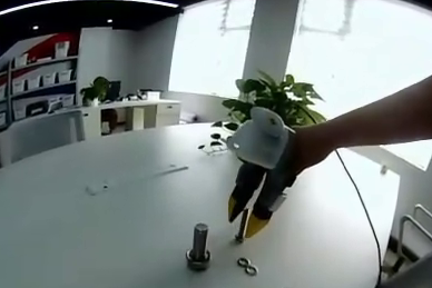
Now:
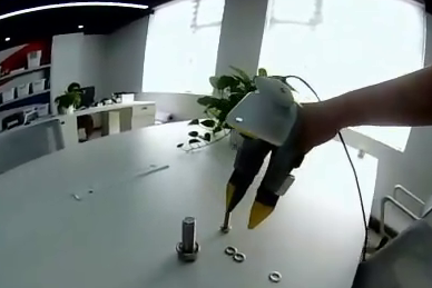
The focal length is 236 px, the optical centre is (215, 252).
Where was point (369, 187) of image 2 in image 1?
[390, 205]
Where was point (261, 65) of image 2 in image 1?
[288, 71]
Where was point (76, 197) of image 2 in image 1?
[90, 191]
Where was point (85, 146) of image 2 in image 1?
[105, 140]
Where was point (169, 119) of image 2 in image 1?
[194, 120]
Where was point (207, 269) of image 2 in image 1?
[218, 279]
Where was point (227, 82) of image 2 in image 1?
[253, 86]
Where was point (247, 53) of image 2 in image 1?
[275, 59]
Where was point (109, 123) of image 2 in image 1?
[133, 119]
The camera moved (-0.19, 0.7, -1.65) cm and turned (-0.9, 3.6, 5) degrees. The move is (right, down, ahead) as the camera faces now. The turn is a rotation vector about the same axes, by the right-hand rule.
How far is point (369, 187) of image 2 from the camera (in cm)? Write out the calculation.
Same point in image 1: (390, 205)
Lens distortion: too large to triangulate
Estimated depth ≈ 78.7 cm
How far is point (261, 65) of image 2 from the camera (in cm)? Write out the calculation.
Same point in image 1: (288, 71)
Lens distortion: too large to triangulate
Estimated depth ≈ 207.5 cm
